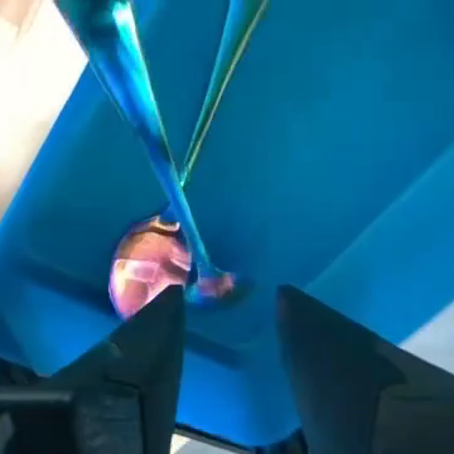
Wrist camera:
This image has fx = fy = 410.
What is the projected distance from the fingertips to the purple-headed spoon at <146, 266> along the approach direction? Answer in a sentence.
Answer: It's 92 mm.
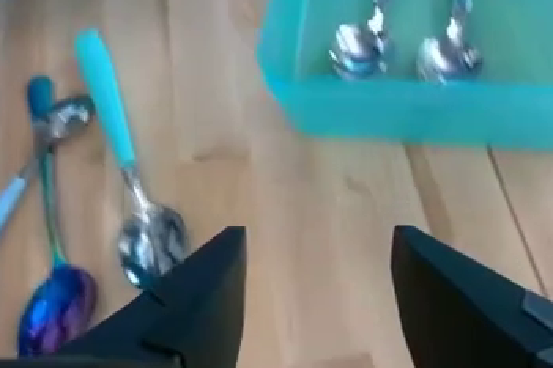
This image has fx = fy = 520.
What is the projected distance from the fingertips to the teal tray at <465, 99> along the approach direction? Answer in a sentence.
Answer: It's 139 mm.
